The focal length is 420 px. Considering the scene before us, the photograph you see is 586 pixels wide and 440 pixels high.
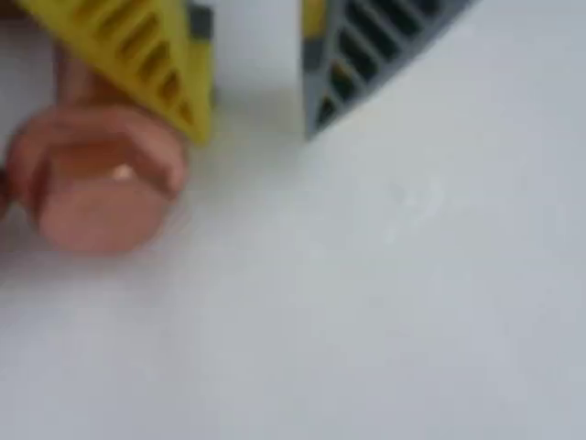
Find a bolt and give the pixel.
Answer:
[92, 184]

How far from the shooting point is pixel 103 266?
0.125 meters
